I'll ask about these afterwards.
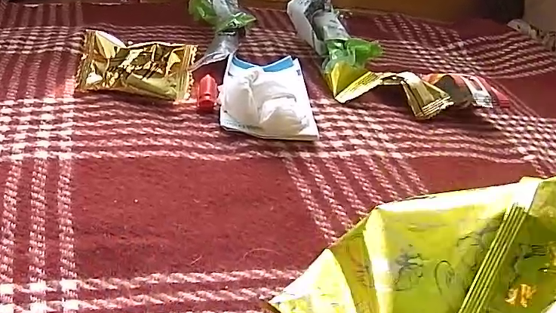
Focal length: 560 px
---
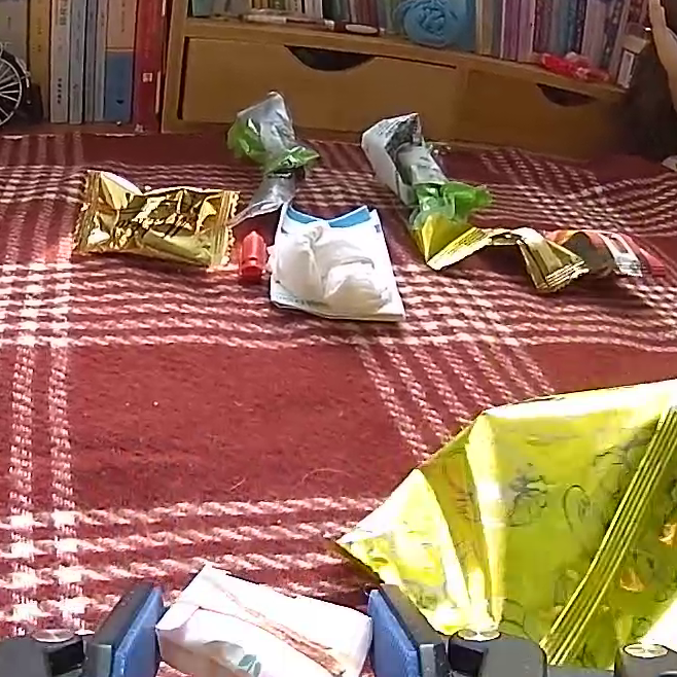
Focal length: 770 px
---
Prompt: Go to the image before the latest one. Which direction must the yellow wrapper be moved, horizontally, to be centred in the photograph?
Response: right

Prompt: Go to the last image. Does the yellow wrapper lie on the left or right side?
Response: left

